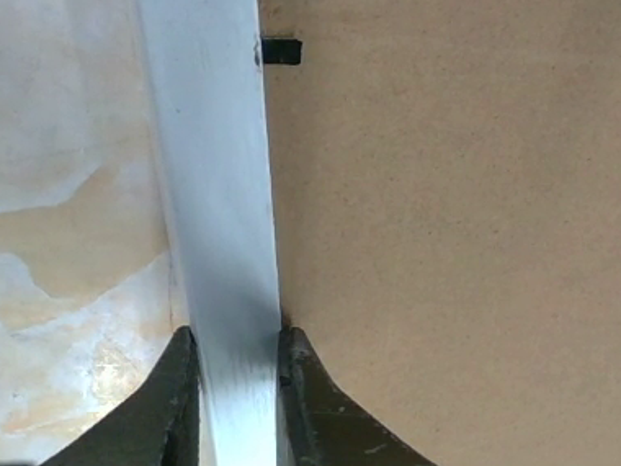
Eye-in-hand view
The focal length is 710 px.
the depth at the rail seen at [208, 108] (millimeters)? 132
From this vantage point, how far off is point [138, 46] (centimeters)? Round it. 13
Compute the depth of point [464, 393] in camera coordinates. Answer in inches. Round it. 7
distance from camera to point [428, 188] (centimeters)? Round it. 15
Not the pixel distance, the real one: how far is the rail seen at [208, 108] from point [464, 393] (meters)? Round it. 0.10
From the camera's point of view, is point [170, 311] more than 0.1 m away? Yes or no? yes
